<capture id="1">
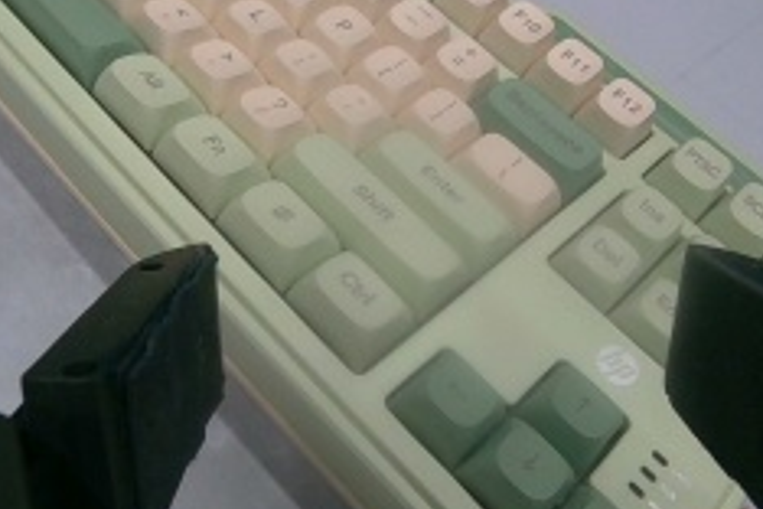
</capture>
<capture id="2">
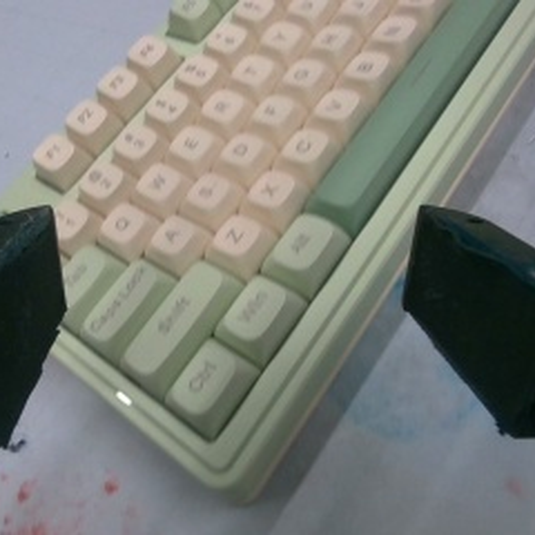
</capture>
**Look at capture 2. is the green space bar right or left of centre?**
Right

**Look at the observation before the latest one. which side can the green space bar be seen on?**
Left

